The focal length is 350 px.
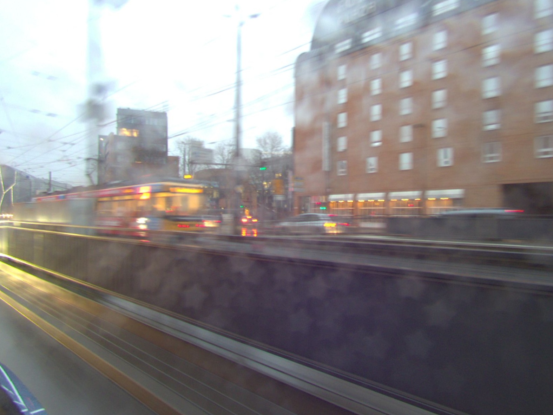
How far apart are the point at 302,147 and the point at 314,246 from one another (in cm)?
3251

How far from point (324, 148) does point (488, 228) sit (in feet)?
96.8

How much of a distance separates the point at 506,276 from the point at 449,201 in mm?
26988

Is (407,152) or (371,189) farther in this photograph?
(371,189)

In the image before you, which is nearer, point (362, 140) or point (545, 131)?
point (545, 131)

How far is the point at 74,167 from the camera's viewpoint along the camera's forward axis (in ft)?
100

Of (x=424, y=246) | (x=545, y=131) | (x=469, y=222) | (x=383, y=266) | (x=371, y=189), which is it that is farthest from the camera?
(x=371, y=189)

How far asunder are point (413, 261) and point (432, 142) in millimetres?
26182

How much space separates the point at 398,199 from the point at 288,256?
86.3 ft

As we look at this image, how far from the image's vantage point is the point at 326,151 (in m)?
41.4

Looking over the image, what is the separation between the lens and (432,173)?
1312 inches

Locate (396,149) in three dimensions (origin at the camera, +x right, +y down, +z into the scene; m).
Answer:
(12.47, -5.84, 35.93)

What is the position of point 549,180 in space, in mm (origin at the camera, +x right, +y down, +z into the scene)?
(21472, -2050, 26896)

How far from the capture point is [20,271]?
716cm

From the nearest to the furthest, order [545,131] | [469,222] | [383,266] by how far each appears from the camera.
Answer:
[383,266]
[469,222]
[545,131]

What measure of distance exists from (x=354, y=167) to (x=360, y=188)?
261 cm

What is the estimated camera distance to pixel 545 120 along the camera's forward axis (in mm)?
27200

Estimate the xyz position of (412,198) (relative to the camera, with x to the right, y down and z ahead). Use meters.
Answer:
(13.49, -0.90, 34.25)

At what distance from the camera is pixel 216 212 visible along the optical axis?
11.4 feet

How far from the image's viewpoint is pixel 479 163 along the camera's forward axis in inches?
1198

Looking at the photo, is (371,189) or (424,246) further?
(371,189)

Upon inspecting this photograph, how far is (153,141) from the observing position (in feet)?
251

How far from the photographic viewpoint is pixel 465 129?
31.3 meters
